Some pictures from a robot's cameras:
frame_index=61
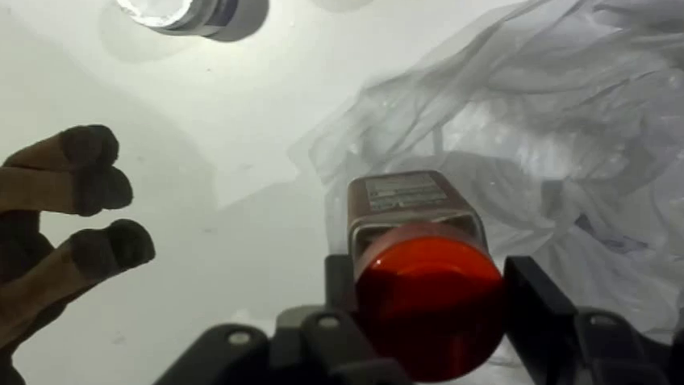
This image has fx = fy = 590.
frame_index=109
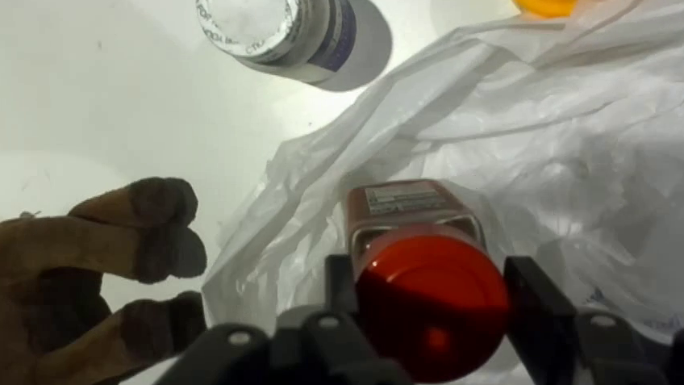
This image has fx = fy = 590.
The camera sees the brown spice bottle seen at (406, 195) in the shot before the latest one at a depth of 208 millimetres.
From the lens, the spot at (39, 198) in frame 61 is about 343 millimetres away.
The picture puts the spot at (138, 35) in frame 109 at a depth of 314 millimetres.
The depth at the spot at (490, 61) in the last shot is 238 millimetres.
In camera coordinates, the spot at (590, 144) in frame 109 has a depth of 263 millimetres.
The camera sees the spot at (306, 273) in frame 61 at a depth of 391 millimetres.
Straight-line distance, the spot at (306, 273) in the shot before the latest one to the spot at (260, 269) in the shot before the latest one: 32 millimetres.
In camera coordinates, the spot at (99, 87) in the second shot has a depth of 323 millimetres.
